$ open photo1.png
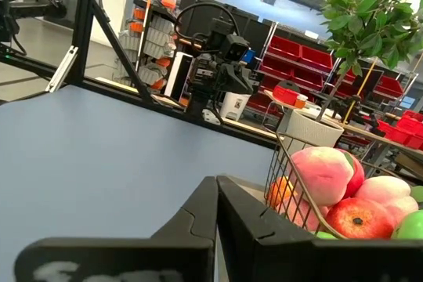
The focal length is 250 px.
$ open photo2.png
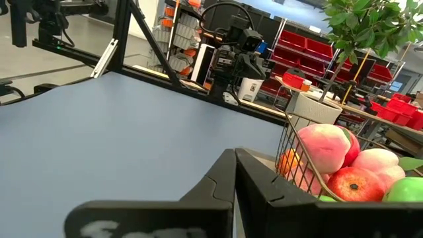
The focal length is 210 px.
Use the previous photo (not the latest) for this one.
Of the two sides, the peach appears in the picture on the right.
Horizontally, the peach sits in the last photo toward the right.
